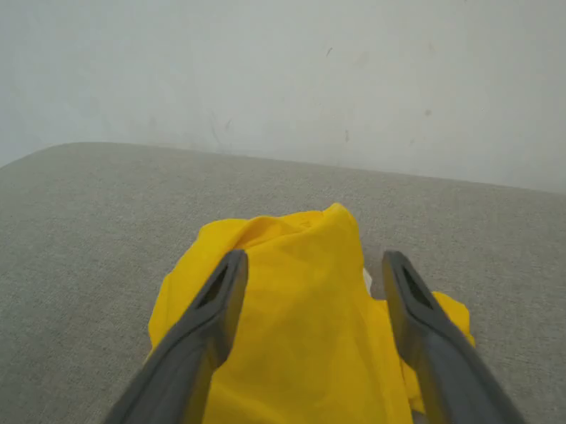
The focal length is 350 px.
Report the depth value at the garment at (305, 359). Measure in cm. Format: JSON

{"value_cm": 18.1}

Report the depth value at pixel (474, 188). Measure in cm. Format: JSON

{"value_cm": 38.3}

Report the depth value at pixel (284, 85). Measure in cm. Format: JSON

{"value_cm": 58.0}

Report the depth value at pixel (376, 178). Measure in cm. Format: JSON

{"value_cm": 41.9}

